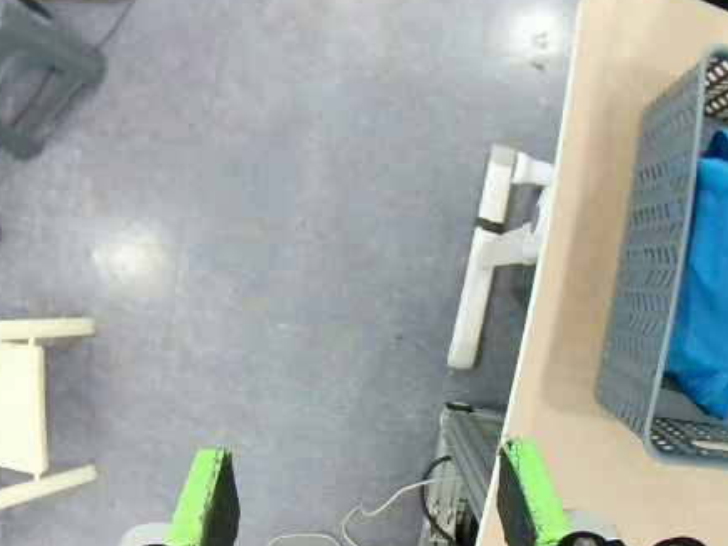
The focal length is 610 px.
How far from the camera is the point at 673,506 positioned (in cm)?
49.1

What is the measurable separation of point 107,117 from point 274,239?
1.730 feet

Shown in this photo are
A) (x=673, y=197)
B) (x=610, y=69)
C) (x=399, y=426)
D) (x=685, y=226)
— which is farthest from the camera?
(x=399, y=426)

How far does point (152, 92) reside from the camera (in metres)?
1.363

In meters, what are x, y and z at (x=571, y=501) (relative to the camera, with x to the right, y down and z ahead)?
(0.184, 0.204, 0.492)

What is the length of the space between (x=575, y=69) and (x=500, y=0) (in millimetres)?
998

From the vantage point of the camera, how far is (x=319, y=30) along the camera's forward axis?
135.5cm

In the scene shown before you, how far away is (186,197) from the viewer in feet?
4.460

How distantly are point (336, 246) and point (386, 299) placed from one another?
16.3cm

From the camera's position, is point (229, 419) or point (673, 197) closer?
point (673, 197)

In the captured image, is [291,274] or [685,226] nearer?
[685,226]

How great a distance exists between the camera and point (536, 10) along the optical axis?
1.348 m

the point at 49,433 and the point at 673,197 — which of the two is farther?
the point at 49,433

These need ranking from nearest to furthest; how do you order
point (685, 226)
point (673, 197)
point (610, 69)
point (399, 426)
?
point (685, 226) < point (673, 197) < point (610, 69) < point (399, 426)

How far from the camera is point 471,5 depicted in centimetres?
134.9

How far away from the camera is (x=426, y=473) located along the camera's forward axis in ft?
4.411

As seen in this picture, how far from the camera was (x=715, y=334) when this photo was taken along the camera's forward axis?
0.374 meters

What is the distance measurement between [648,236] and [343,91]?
104.3cm

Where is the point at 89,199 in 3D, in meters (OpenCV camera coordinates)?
(-0.668, -0.182, 1.365)

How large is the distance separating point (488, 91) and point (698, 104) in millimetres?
1038

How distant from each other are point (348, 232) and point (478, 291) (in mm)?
316

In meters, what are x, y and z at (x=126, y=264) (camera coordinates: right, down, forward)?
(-0.564, -0.024, 1.361)

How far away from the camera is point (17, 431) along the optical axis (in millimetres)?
1179
